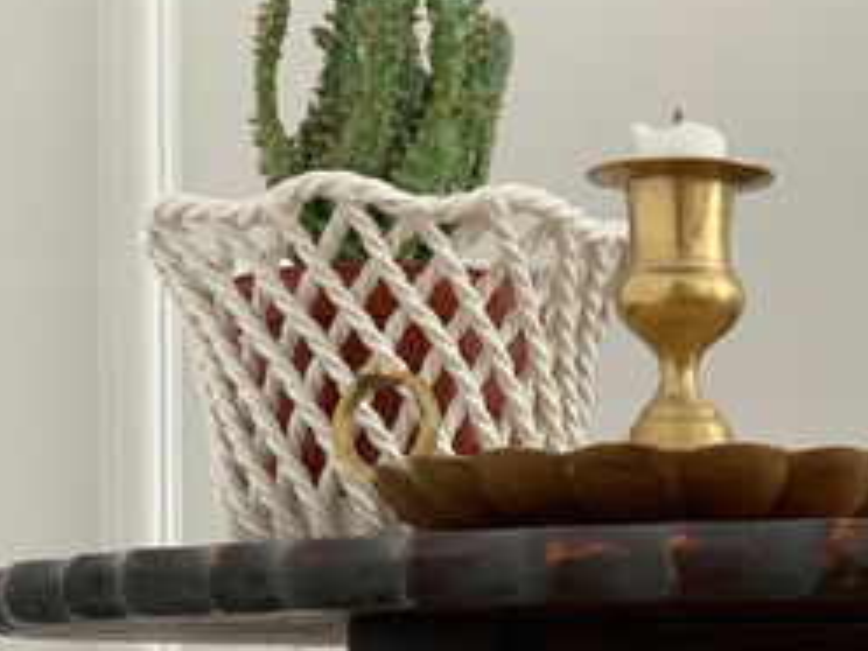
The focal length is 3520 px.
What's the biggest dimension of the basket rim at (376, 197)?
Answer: 0.144 meters
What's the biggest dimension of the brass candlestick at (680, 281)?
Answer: 0.093 meters
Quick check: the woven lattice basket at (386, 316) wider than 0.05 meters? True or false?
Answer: true
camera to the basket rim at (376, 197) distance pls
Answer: 1.058 meters
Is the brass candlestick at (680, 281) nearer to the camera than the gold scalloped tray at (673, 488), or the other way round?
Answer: the gold scalloped tray
